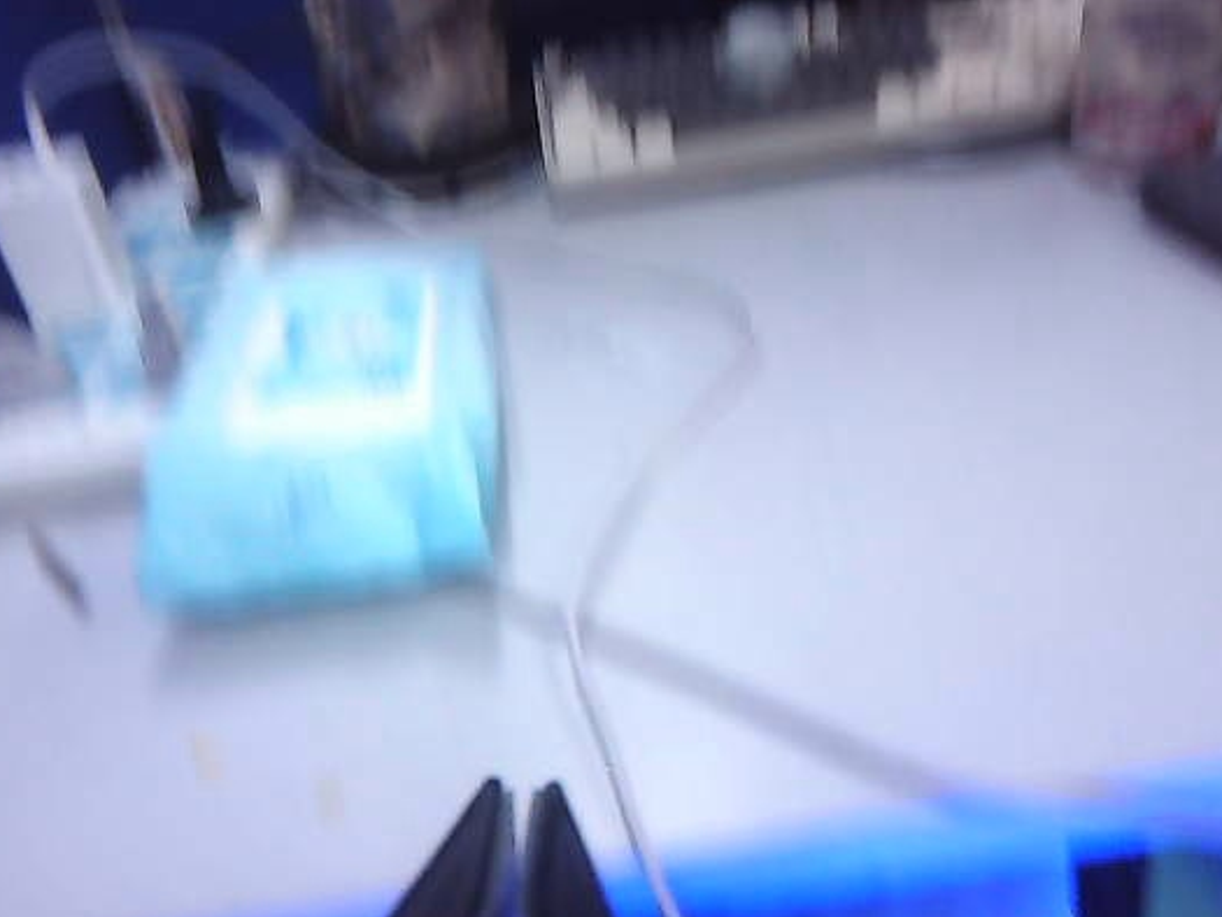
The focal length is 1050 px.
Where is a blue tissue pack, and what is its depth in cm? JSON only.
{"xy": [322, 464], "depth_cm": 35.5}
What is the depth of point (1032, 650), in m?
0.322
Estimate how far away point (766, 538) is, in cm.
37.5
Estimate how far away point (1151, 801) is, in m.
0.278
